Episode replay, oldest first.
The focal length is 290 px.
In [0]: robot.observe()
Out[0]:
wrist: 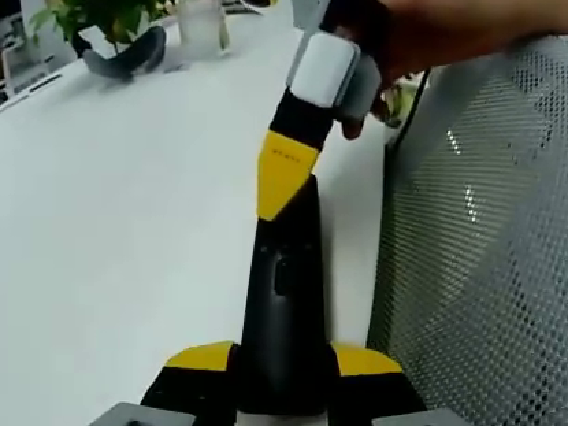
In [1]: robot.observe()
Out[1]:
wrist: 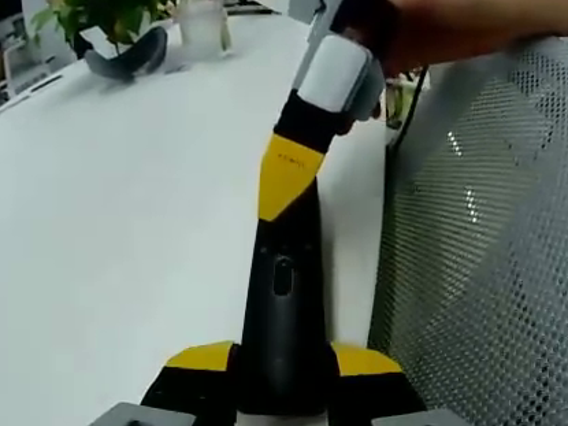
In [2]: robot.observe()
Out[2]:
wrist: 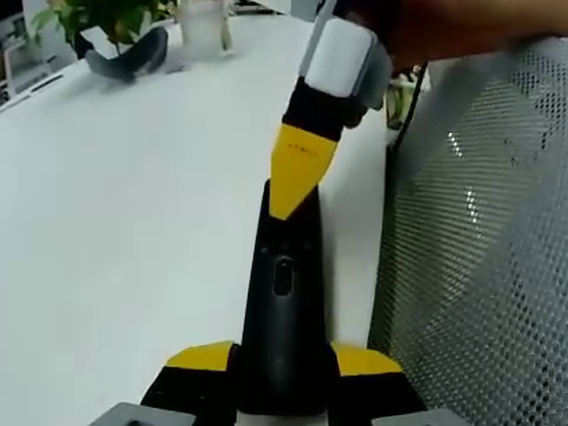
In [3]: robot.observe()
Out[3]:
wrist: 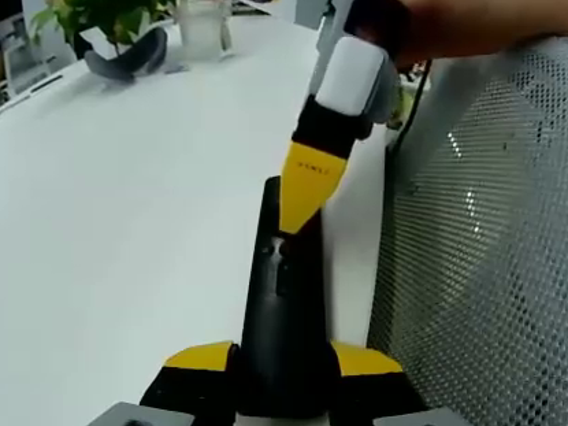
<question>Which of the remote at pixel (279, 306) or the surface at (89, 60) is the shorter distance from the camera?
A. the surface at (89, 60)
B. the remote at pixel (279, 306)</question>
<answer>B</answer>
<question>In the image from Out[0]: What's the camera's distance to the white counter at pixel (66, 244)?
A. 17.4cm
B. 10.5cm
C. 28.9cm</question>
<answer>A</answer>
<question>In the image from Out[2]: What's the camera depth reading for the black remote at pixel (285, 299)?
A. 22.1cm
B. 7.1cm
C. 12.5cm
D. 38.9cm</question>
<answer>C</answer>
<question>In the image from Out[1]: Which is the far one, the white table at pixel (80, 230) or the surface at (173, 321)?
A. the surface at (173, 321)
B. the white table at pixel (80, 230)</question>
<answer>B</answer>
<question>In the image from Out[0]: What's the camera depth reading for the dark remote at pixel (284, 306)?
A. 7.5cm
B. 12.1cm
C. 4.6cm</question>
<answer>B</answer>
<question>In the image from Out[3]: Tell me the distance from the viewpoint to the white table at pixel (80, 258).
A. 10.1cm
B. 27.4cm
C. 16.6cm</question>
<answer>C</answer>
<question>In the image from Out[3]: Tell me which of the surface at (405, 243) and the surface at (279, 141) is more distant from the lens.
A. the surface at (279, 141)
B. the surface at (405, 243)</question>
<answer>A</answer>
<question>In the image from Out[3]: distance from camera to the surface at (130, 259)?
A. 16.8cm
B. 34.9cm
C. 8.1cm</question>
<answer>A</answer>
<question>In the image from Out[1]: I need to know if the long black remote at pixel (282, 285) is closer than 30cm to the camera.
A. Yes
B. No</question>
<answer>A</answer>
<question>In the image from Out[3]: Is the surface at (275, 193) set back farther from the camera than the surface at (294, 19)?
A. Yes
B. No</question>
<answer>A</answer>
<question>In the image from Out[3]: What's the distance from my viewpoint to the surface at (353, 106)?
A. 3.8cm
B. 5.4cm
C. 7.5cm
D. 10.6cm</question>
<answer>D</answer>
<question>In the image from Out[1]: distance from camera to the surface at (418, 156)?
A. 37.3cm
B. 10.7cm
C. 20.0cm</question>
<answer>C</answer>
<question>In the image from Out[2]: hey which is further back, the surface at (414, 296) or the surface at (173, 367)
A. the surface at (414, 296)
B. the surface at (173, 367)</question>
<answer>A</answer>
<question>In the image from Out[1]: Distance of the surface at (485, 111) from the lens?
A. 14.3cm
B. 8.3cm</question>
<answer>A</answer>
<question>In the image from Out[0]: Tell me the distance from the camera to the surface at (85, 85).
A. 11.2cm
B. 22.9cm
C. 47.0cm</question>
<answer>C</answer>
